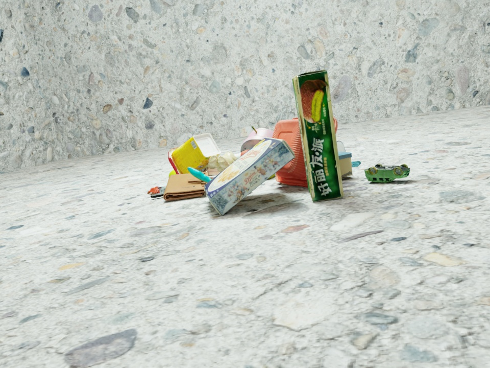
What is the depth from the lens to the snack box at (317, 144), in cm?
90.8
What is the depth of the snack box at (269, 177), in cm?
125.4
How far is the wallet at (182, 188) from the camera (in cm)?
116.4
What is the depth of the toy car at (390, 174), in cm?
96.3
